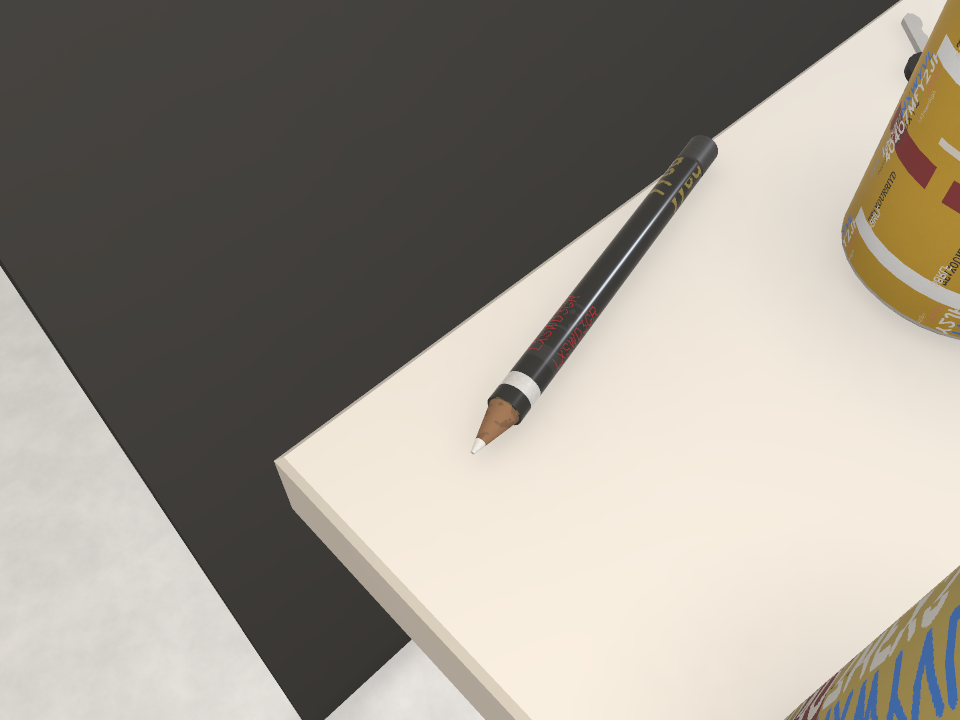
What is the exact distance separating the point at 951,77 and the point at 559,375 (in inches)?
4.42

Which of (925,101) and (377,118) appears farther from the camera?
(377,118)

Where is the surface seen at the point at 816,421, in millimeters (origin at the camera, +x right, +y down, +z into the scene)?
(85, 15, 210)

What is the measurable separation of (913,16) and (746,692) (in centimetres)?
26.7

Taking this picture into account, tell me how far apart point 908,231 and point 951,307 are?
0.02 meters

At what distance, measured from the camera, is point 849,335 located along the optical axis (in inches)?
8.93

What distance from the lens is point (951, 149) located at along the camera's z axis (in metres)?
0.19

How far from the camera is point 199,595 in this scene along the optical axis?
113.6 cm

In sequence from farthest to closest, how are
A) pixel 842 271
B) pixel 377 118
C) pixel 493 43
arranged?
pixel 493 43, pixel 377 118, pixel 842 271

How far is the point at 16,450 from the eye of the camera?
1.27 meters

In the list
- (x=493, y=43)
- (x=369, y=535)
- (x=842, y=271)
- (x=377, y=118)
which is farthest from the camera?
(x=493, y=43)

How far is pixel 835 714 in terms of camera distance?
0.398ft

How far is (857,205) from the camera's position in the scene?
0.764ft

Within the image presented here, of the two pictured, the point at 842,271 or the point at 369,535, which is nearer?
the point at 369,535

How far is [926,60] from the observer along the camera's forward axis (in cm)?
19.7

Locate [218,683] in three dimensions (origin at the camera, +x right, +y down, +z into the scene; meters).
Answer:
(-0.333, 0.412, 1.067)

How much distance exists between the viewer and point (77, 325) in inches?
16.17

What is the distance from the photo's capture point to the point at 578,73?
592mm

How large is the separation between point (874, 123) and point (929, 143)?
0.306ft

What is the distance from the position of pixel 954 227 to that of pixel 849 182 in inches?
2.70

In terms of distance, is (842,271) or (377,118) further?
(377,118)

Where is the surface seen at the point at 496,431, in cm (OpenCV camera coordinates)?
(0.4, 1.7, 20.1)

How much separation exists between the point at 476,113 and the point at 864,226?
13.74 inches
